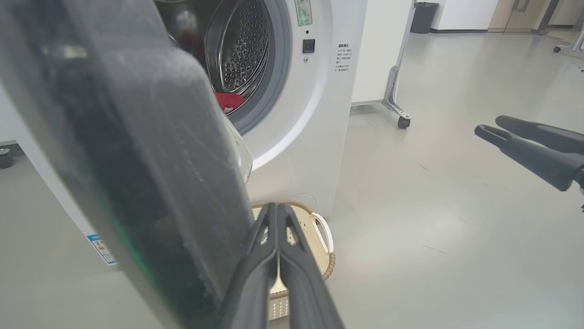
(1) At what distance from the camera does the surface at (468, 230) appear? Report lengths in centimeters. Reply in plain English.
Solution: Looking through the camera, the surface at (468, 230) is about 71.8 centimetres away.
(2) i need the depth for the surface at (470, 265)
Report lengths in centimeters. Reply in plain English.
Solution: Along the camera's viewing axis, the surface at (470, 265) is 63.0 centimetres out.
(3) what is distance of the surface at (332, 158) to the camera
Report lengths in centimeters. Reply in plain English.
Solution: The camera sees the surface at (332, 158) at a depth of 56.9 centimetres.
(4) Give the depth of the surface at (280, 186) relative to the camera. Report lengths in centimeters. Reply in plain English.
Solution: The camera is separated from the surface at (280, 186) by 56.7 centimetres.
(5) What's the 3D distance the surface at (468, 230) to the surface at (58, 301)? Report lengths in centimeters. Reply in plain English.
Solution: Measured in 3D, the distance from the surface at (468, 230) to the surface at (58, 301) is 98.9 centimetres.
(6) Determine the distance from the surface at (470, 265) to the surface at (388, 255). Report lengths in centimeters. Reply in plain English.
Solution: The segment joining the surface at (470, 265) and the surface at (388, 255) has a length of 18.9 centimetres.
